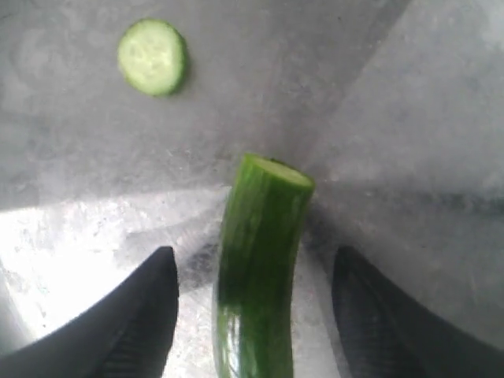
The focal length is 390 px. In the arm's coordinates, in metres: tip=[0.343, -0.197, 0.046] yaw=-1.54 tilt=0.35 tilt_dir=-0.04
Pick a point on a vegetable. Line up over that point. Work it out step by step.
Vegetable: pixel (263, 220)
Going straight down, the gripper lands at: (256, 275)
Gap right in the image ≈ 0.003 m
Gap up in the image ≈ 0.018 m
Image right, in the arm's axes = (cos(yaw), sin(yaw)) = (cos(-1.54), sin(-1.54)) = (0.031, -1.000)
Image up, in the arm's axes = (-sin(yaw), cos(yaw)) = (1.000, 0.031)
Move = gap right × image right + gap up × image up = 0.003 × (0.031, -1.000) + 0.018 × (1.000, 0.031) = (0.018, -0.002) m
New position = tip + move = (0.343, -0.197) + (0.018, -0.002) = (0.361, -0.199) m
Length of the move = √(0.018² + (-0.002)²) = 0.018 m
Already lined up (within 0.02 m)? 0.018 < 0.02, so yes
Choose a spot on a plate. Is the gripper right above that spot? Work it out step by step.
Plate: pixel (409, 118)
Going straight down, the gripper lands at: (256, 275)
Gap right in the image ≈ 0.054 m
Gap up in the image ≈ 0.050 m
Image right, in the arm's axes = (cos(yaw), sin(yaw)) = (cos(-1.54), sin(-1.54)) = (0.031, -1.000)
Image up, in the arm's axes = (-sin(yaw), cos(yaw)) = (1.000, 0.031)
Move = gap right × image right + gap up × image up = 0.054 × (0.031, -1.000) + 0.050 × (1.000, 0.031) = (0.052, -0.052) m
New position = tip + move = (0.343, -0.197) + (0.052, -0.052) = (0.395, -0.249) m
Length of the move = √(0.052² + (-0.052)²) = 0.074 m
Lined up (within 0.02 m)? 0.074 ≥ 0.02, so no
